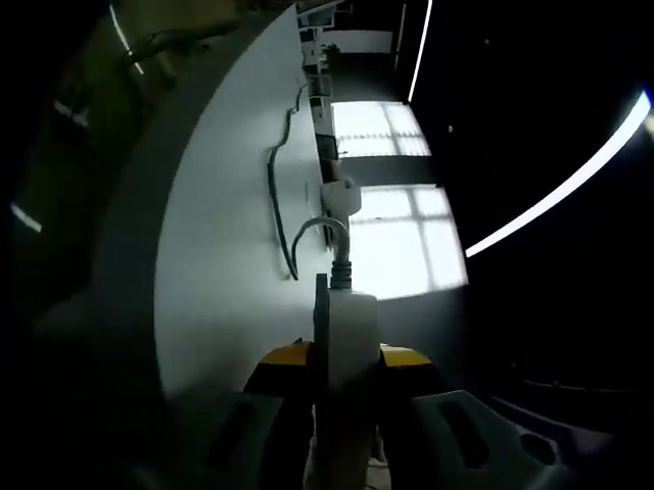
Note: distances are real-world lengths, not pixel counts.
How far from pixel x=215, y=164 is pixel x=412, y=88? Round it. 474 centimeters
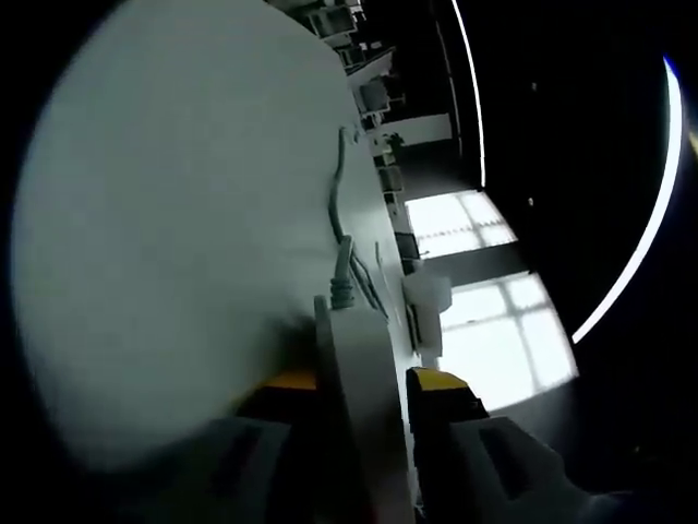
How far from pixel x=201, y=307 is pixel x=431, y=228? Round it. 419 centimeters
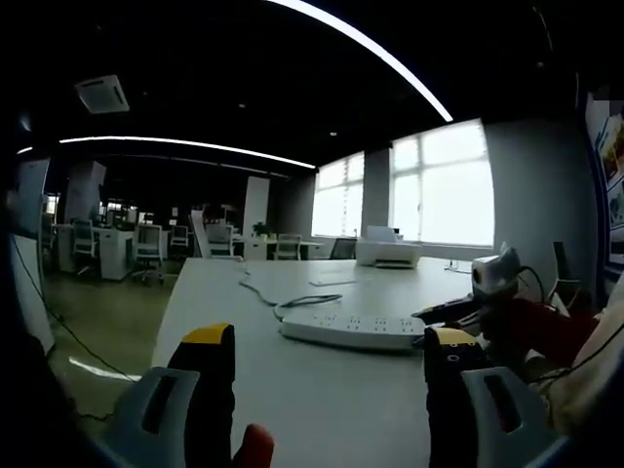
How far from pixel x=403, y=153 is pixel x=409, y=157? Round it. 17 centimeters
